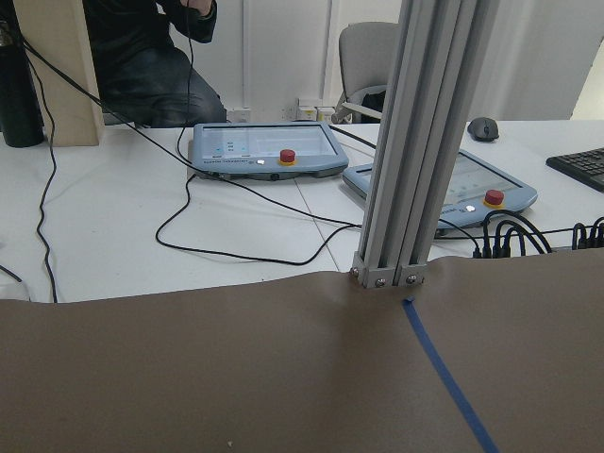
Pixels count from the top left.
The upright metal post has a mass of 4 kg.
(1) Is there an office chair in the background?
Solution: Yes, there is a grey chair in the background.
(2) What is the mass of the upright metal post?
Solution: The upright metal post has a mass of 4 kg.
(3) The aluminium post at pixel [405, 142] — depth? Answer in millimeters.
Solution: 351
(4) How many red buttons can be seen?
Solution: Two red buttons.
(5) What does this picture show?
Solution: It shows a workspace with a brown surface and a metal post in front of a white table holding control panels, cables, a mouse and a keyboard, with a person behind it.
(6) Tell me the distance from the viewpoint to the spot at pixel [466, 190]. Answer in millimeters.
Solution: 776
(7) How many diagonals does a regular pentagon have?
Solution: A regular pentagon has five diagonals.
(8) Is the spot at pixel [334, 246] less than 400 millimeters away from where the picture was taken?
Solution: no
